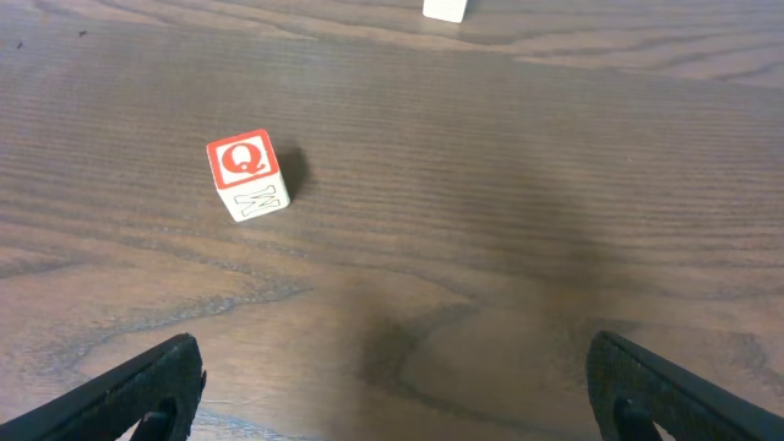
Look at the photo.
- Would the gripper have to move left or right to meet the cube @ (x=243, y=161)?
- left
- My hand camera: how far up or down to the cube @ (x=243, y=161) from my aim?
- up by 0.7 inches
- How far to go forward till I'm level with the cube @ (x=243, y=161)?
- ~4.4 inches
